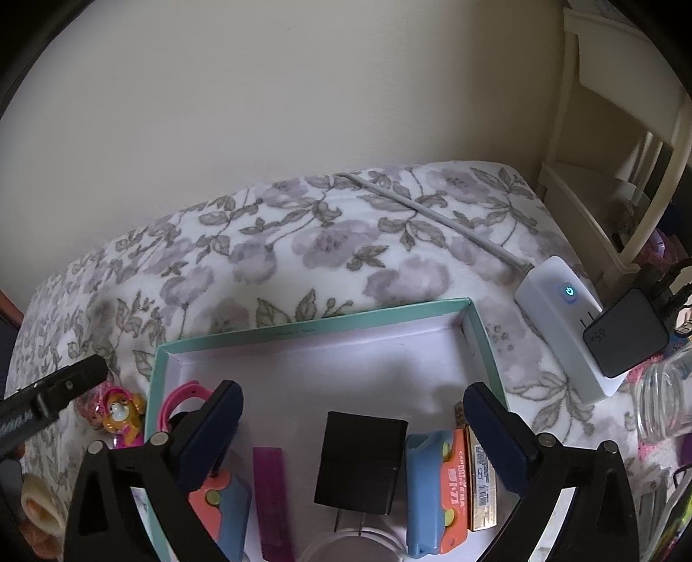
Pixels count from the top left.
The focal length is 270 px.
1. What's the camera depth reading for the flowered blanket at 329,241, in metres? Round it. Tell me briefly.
Depth: 0.23 m.
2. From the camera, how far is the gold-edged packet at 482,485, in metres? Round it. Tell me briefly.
The gold-edged packet at 482,485 sits about 0.10 m away.
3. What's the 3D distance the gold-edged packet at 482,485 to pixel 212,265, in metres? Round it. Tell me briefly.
Estimated: 0.29 m.
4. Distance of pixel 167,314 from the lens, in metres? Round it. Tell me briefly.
The depth is 0.22 m.
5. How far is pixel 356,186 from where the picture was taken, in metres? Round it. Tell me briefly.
Around 0.28 m.
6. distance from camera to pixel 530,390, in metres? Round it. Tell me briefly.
Around 0.15 m.
